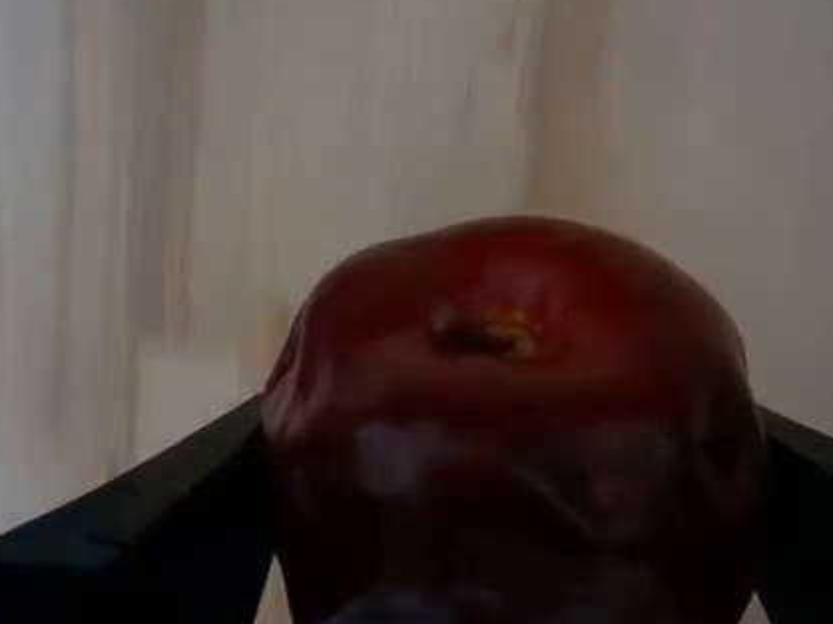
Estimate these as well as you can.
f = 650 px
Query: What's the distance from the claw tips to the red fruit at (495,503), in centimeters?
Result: 3.2 centimeters.
